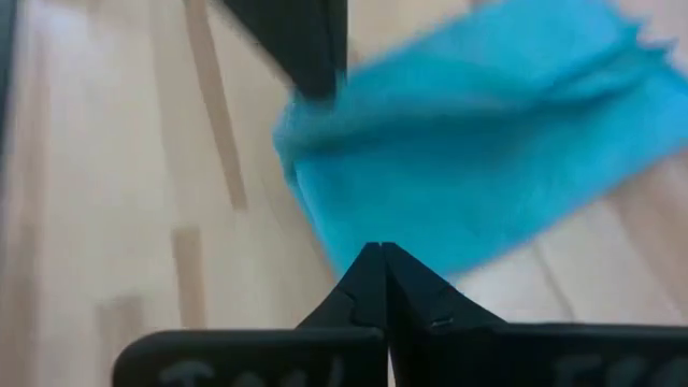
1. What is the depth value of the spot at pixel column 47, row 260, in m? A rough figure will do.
0.20m
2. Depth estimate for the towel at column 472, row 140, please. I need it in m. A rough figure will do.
0.20m
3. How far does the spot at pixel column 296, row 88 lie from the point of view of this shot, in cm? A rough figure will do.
12cm
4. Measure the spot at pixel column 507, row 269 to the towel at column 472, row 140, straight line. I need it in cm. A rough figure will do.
7cm
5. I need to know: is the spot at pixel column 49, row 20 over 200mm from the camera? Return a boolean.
true
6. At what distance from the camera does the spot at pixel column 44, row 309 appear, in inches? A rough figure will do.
7in
